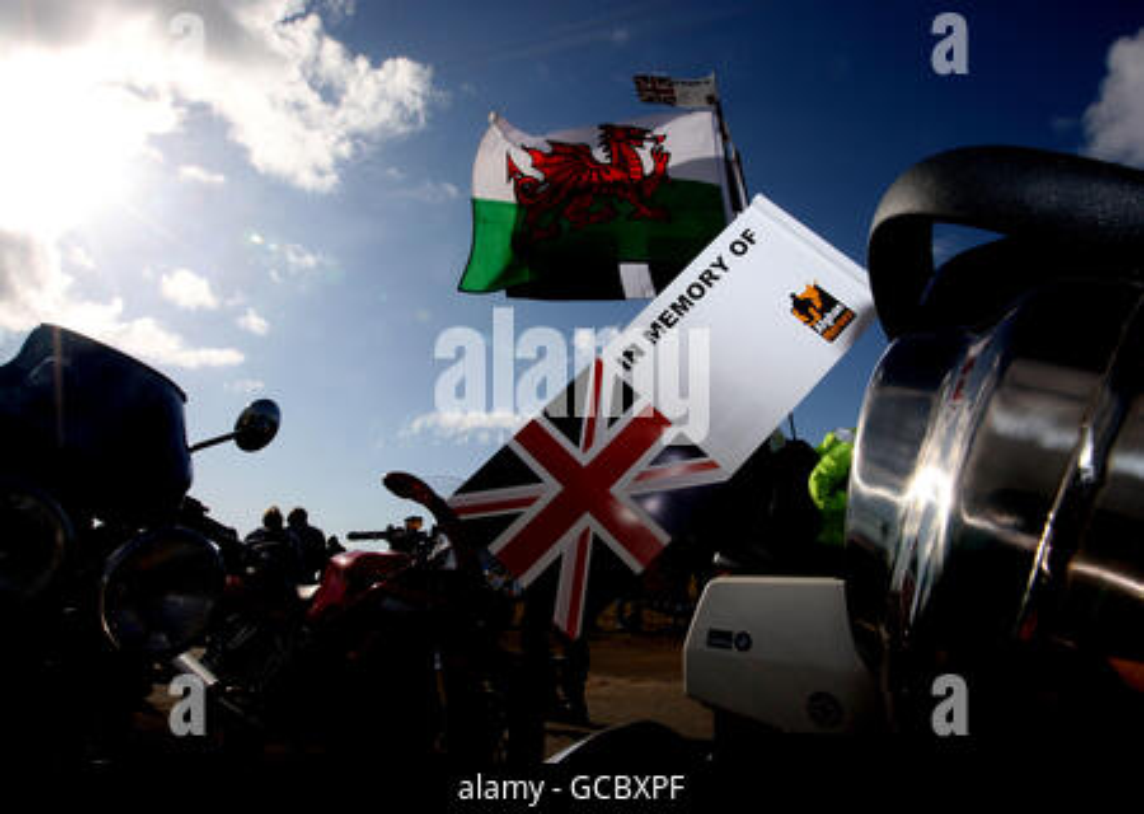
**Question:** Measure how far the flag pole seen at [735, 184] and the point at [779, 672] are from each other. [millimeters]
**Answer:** That's roughly 2373 mm.

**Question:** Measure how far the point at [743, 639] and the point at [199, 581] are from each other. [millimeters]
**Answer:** That's roughly 656 mm.

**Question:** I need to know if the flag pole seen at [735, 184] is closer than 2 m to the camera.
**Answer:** no

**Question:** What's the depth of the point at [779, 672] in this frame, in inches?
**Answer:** Looks like 26.2 in.

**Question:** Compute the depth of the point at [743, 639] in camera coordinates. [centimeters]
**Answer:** Close to 69.2 cm.

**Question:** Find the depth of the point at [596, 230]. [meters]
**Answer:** That's 2.867 m.

